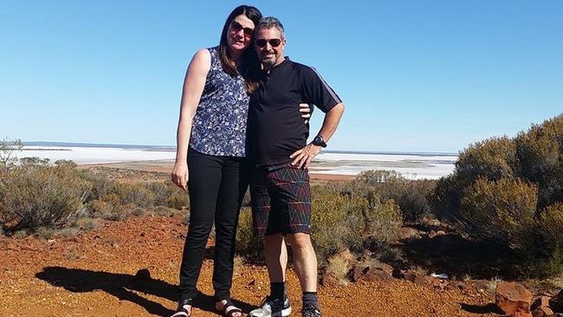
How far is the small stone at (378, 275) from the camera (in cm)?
523.0
